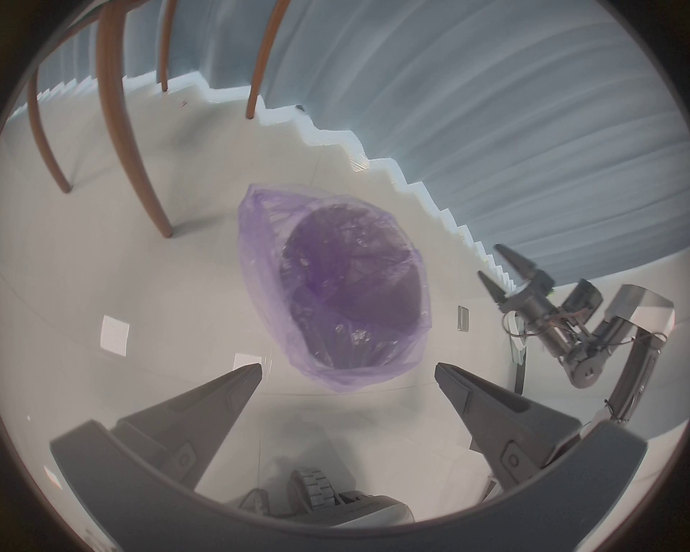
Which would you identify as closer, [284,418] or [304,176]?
[284,418]

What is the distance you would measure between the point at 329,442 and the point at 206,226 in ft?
1.99

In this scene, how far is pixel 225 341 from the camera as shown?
1.103ft

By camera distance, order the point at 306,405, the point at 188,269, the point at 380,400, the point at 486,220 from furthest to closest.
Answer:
the point at 486,220 > the point at 380,400 > the point at 306,405 > the point at 188,269

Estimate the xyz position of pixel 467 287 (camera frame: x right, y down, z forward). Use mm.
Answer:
(637, 58, 865)

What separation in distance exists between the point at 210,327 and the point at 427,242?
2.626ft

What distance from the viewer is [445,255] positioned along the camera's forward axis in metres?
0.80

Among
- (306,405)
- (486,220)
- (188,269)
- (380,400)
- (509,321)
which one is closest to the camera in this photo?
(188,269)

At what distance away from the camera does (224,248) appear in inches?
13.79

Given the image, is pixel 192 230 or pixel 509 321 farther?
pixel 509 321

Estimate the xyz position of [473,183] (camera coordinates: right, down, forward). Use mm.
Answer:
(539, -393, 636)

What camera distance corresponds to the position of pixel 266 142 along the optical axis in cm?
43.9

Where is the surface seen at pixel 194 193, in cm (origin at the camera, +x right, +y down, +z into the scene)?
(-33.8, -18.6, 32.7)

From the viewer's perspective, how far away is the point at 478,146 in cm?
48.2

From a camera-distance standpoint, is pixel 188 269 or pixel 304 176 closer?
pixel 188 269

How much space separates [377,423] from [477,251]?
1.12m

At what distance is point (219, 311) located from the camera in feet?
1.08

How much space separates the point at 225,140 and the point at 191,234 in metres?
0.28

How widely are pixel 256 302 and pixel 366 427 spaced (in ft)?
1.54

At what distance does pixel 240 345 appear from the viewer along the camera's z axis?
356 mm

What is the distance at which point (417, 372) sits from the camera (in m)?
0.58

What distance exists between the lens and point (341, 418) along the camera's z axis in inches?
16.84

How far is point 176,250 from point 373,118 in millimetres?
689
